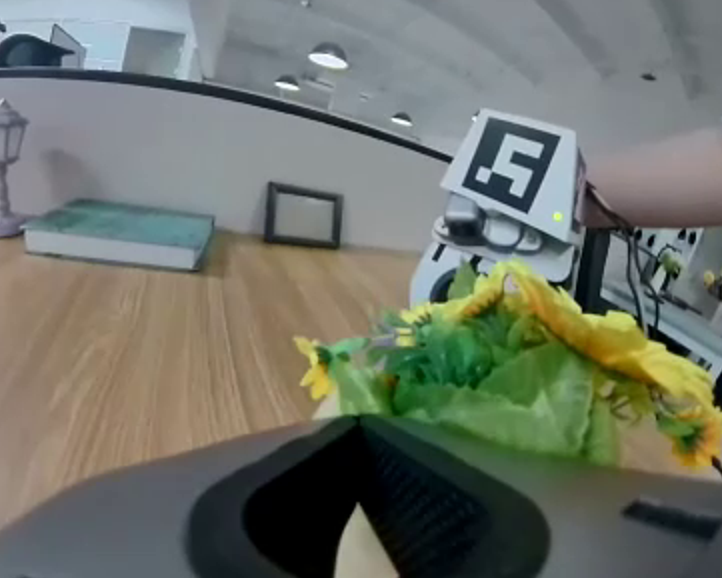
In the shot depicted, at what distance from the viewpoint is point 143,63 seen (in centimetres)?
297.8

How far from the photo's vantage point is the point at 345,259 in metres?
0.564

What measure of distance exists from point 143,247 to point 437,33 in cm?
538.3

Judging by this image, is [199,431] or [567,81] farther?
[567,81]

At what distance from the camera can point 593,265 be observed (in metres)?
0.796

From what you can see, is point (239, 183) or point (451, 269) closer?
point (451, 269)

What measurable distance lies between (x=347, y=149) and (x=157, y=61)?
4.776m

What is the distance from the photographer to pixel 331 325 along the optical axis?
13.30 inches

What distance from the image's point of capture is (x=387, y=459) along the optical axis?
0.090 meters

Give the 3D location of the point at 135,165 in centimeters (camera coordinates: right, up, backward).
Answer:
(-37.6, 20.2, -40.4)

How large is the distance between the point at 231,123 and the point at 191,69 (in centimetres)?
480.7

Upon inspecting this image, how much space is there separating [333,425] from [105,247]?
383mm

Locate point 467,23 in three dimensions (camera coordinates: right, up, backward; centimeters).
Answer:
(156.8, 381.6, -329.7)

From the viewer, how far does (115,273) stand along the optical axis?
0.299 metres

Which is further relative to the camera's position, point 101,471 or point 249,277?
point 249,277

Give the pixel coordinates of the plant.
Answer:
[513, 363]

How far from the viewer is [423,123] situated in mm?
5853

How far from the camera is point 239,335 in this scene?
275 mm
